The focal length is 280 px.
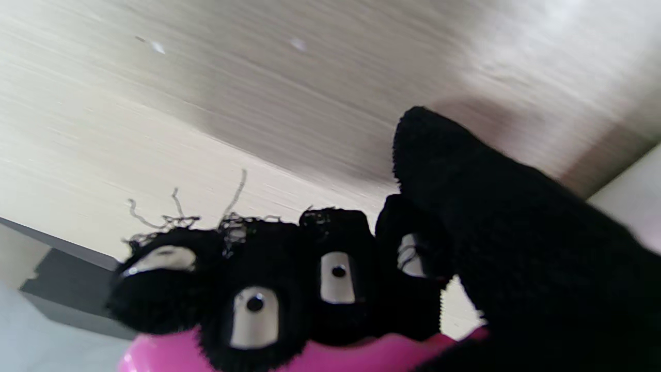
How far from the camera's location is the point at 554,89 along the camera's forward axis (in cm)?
7.9

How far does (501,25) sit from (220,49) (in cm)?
8.1

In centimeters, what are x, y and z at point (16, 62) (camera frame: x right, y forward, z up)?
(-12.8, 11.5, 5.4)

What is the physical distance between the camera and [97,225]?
25.5 cm

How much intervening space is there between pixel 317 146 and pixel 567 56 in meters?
0.082

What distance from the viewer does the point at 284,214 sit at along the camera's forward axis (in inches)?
6.62

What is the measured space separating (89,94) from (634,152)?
20.8 centimetres

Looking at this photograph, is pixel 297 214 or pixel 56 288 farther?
pixel 56 288

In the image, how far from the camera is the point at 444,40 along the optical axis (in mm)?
76

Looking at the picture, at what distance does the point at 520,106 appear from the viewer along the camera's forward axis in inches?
3.37

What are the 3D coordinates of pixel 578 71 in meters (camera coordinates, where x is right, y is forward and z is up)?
(0.069, 0.074, 0.032)

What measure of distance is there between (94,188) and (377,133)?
0.665 ft

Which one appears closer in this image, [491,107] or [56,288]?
[491,107]

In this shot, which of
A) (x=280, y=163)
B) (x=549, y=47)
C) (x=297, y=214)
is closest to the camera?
(x=549, y=47)

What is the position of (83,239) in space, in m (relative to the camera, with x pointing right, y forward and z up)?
(-0.259, 0.304, -0.054)

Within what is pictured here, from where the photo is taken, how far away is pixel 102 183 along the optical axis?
0.187 metres

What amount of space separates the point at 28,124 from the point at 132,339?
0.360 m

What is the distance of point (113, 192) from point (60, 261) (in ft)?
1.089

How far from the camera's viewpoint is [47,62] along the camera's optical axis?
4.39 inches

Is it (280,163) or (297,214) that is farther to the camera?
(297,214)

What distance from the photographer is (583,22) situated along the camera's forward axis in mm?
66

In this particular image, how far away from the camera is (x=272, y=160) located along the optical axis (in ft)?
0.429

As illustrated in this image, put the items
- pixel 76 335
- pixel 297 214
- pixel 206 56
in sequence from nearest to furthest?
pixel 206 56
pixel 297 214
pixel 76 335
